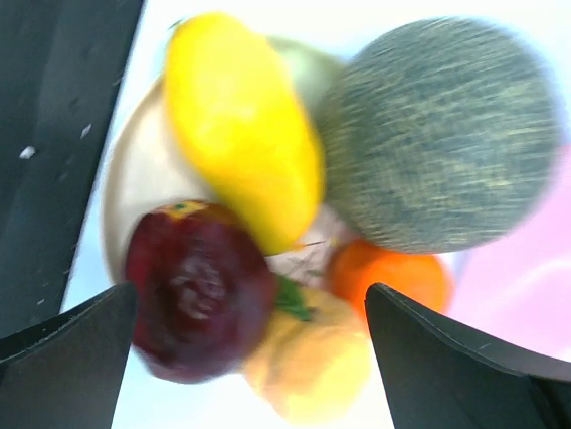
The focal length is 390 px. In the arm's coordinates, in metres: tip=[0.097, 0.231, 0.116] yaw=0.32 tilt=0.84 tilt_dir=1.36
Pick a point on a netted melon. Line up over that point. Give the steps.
Netted melon: at (440, 123)
Going straight down, the gripper lands at: (226, 276)
Error right in the image: about 0.078 m
Error up in the image: about 0.063 m
Image right, in the arm's axes = (cos(yaw), sin(yaw)) = (cos(0.32), sin(0.32)) = (0.949, 0.315)
Image up, in the arm's axes = (-sin(yaw), cos(yaw)) = (-0.315, 0.949)
Move = error right * image right + error up * image up = 0.078 * (0.949, 0.315) + 0.063 * (-0.315, 0.949) = (0.054, 0.084) m
New position = tip + move = (0.097, 0.231) + (0.054, 0.084) = (0.151, 0.315) m
Length of the move = sqrt(0.054^2 + 0.084^2) = 0.100 m
Lined up to begin with (within 0.02 m)? 0.100 >= 0.02, so no
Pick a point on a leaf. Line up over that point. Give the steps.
Leaf: at (291, 301)
Going straight down, the gripper lands at: (226, 276)
Error right in the image: about 0.051 m
Error up in the image: about -0.028 m
Image right, in the arm's axes = (cos(yaw), sin(yaw)) = (cos(0.32), sin(0.32)) = (0.949, 0.315)
Image up, in the arm's axes = (-sin(yaw), cos(yaw)) = (-0.315, 0.949)
Move = error right * image right + error up * image up = 0.051 * (0.949, 0.315) + (-0.028) * (-0.315, 0.949) = (0.057, -0.011) m
New position = tip + move = (0.097, 0.231) + (0.057, -0.011) = (0.154, 0.220) m
Length of the move = sqrt(0.057^2 + (-0.011)^2) = 0.058 m
Lined up to begin with (within 0.02 m)? 0.058 >= 0.02, so no
